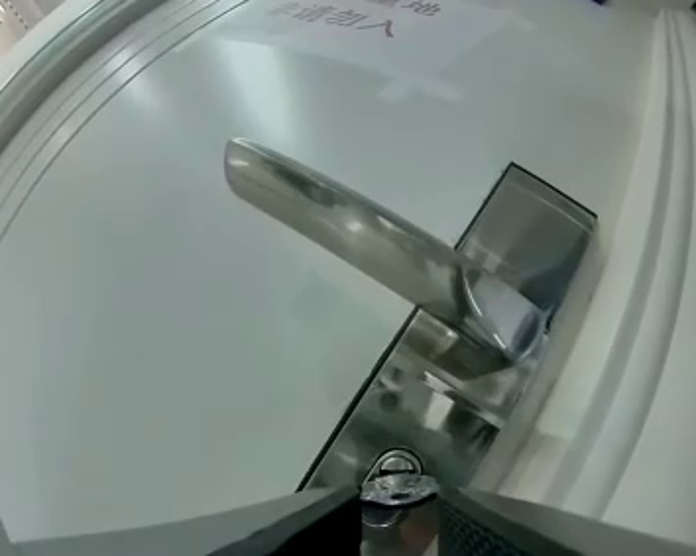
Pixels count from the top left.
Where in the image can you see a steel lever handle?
(352, 226)
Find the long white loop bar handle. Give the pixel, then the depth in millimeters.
I don't see any long white loop bar handle in this image.
